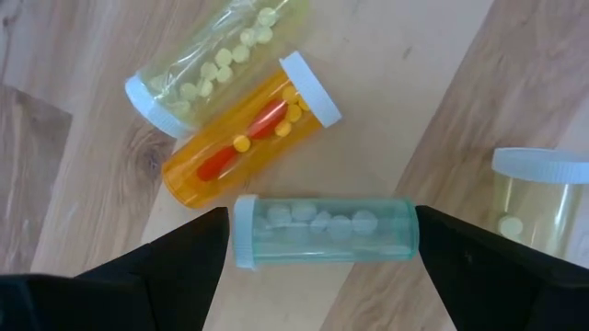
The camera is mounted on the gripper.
End to end, the pill bottles at <321, 233> spans about 6.4 cm.
The span of the pill bottles at <321, 233> from edge to edge is 2.2 cm.
Measured from the camera, the pill bottles at <321, 233> is 10.3 cm away.
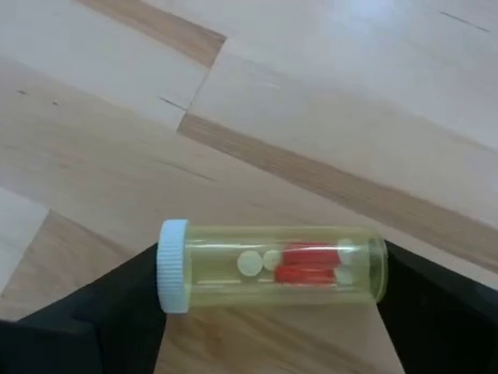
End to end, the ribbed white cap at <174, 264> spans about 2.5 cm.
Measured from the camera, the ribbed white cap at <174, 264> is 9.1 cm away.
